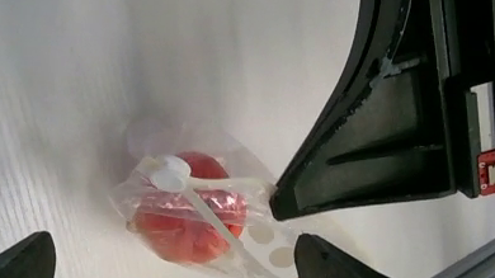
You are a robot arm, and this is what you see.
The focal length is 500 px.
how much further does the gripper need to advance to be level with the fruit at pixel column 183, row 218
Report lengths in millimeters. 72
